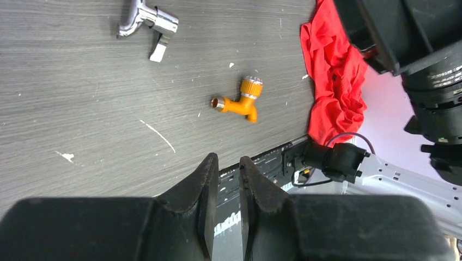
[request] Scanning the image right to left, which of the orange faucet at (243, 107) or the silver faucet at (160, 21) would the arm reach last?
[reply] the silver faucet
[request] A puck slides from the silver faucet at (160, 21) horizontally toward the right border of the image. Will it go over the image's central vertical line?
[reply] yes
